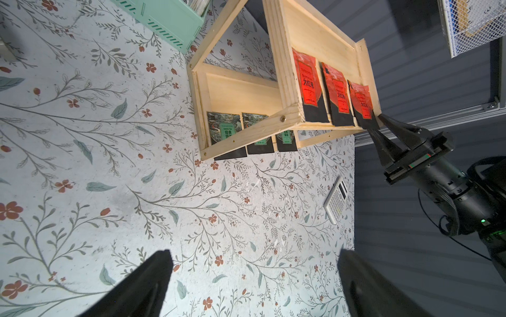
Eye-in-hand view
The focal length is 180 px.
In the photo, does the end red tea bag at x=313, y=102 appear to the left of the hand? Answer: nope
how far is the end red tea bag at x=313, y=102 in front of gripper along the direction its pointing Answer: 0.162 m or so.
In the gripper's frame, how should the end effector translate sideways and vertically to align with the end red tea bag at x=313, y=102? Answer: It's 0.075 m right and 0.046 m up.
